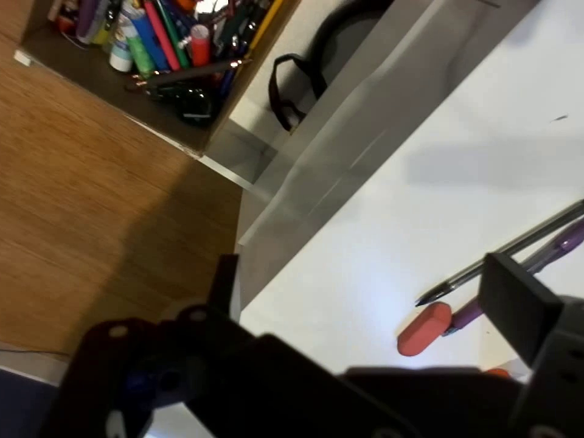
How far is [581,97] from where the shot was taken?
0.878ft

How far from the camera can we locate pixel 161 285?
130.9 cm

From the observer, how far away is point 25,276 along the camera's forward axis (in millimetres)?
1280

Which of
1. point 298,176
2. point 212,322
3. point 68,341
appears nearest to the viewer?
point 212,322

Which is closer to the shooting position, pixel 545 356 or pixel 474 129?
pixel 545 356

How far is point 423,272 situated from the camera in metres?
0.339

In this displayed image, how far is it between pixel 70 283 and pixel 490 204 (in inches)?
50.30

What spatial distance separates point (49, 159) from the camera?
1089 millimetres

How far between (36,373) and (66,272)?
0.387 m

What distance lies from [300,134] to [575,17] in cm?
30.9

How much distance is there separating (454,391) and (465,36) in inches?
11.19

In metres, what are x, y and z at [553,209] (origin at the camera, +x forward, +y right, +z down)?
(0.312, 0.179, -0.006)

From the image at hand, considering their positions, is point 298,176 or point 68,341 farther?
point 68,341

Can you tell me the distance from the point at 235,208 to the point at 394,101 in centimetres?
86.6

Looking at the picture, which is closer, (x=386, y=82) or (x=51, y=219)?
(x=386, y=82)

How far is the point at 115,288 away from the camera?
130.9 centimetres

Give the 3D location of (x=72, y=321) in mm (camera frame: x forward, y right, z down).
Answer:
(1375, -689, 322)

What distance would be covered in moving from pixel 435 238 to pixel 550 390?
248 millimetres

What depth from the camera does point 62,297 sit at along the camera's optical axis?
1.324 m

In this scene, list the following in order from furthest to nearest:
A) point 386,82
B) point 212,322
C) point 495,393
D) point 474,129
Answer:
point 386,82 > point 474,129 > point 212,322 > point 495,393

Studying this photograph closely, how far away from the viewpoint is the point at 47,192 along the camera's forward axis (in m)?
1.138

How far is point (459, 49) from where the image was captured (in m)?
0.305

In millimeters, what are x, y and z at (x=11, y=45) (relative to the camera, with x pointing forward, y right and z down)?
(947, -608, -375)
